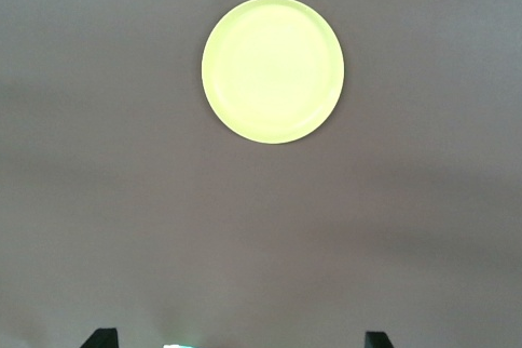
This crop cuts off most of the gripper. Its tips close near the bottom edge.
horizontal and vertical fingertip correction for the yellow plate at x=272, y=64: right by 0.5 inches, up by 7.0 inches
distance camera to the yellow plate at x=272, y=64: 21.7 inches
